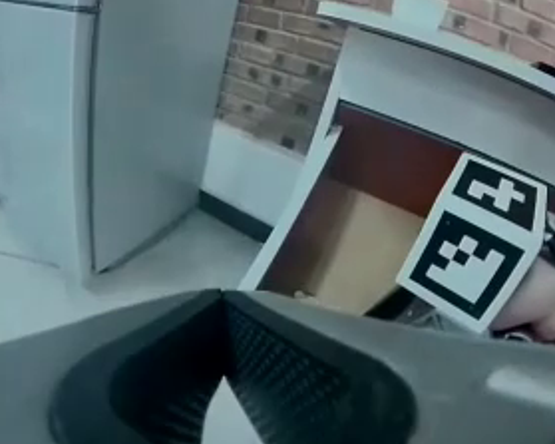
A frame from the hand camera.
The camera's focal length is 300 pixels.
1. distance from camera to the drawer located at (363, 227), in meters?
about 0.426 meters
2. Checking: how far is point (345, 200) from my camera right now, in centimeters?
about 42.1 centimeters
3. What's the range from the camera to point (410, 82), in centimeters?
about 27.7 centimeters
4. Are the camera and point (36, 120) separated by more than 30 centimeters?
yes
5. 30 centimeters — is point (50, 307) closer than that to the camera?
no
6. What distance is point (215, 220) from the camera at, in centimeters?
about 111.4 centimeters
